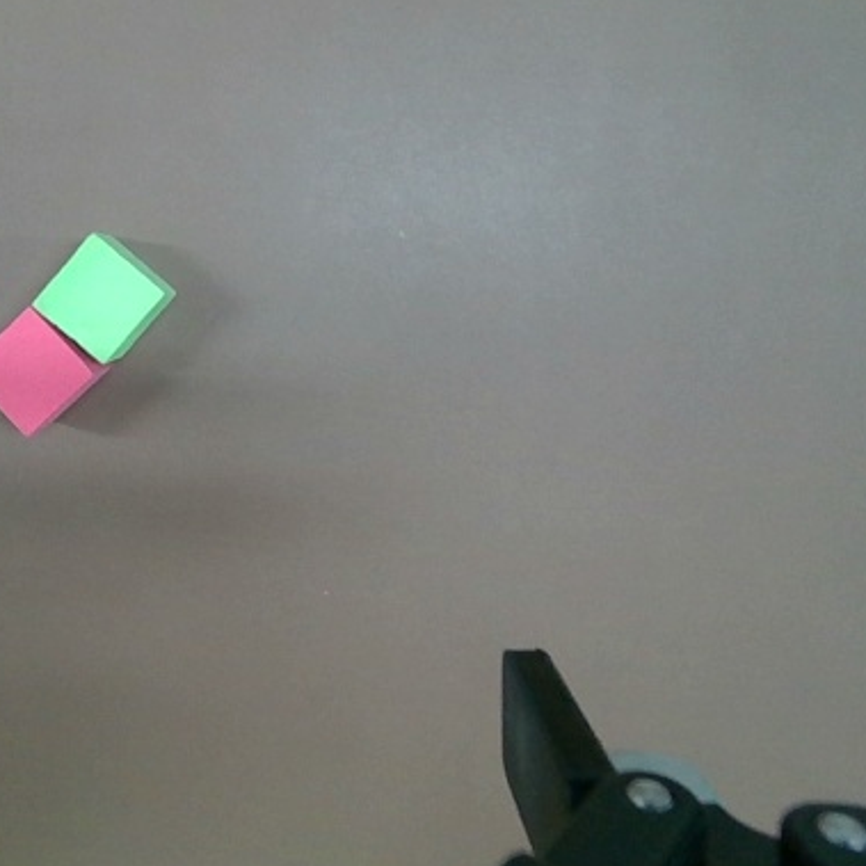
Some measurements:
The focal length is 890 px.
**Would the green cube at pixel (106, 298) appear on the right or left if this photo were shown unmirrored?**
Left

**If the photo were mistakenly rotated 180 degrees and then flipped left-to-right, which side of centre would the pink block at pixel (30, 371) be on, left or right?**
Left

